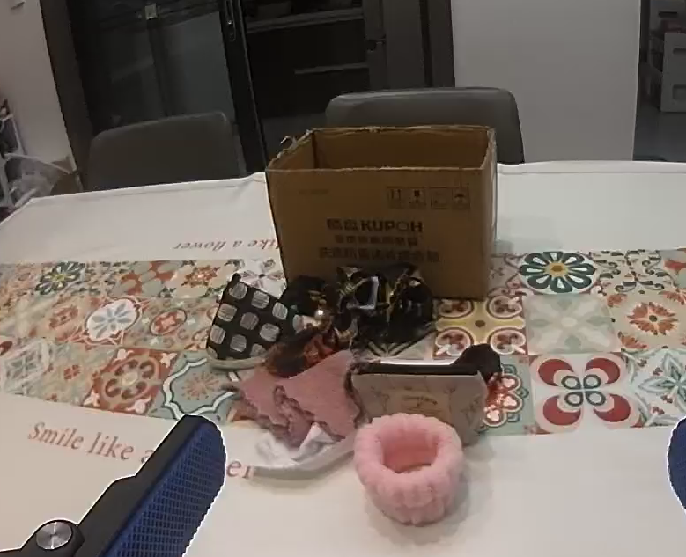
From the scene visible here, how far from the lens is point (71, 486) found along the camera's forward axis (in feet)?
1.42

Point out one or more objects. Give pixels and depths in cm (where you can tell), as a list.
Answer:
- beige pouch (416, 389): 39.8 cm
- patterned runner (659, 348): 45.6 cm
- dusty pink cloth (301, 399): 44.6 cm
- fluffy pink band (409, 467)
- open cardboard box (382, 210): 54.1 cm
- black-and-white patterned pouch (251, 318): 53.6 cm

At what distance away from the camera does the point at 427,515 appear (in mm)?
350

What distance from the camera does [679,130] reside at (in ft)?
9.57

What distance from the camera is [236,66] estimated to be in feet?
5.98

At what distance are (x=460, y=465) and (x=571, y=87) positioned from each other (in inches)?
59.77

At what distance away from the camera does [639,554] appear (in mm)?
296

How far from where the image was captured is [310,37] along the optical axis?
11.482 ft

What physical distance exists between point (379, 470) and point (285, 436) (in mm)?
118

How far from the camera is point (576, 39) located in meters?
1.44

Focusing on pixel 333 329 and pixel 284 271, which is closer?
pixel 333 329

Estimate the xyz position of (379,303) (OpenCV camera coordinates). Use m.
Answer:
(0.034, 0.023, 0.512)

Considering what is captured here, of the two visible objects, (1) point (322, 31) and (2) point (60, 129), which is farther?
(1) point (322, 31)

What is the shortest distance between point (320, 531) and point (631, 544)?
223 mm

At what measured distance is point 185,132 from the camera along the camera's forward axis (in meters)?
1.06

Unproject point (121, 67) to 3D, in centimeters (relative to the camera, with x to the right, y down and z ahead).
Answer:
(-92.5, -82.5, 195.3)

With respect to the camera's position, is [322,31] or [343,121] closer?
[343,121]

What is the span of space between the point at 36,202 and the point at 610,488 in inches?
49.58
